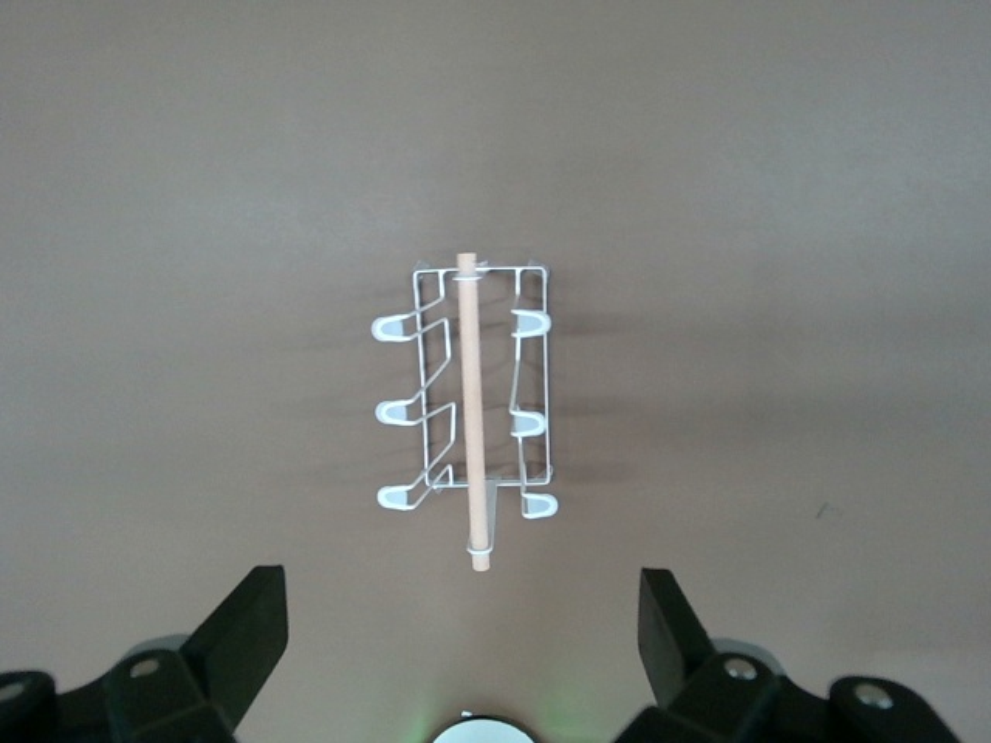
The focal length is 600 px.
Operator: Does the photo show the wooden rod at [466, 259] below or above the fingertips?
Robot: above
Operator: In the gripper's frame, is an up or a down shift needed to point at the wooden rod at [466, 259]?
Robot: up
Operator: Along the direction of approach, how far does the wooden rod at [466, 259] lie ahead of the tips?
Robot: 11.1 inches
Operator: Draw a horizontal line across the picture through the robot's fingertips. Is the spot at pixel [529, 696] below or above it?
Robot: below
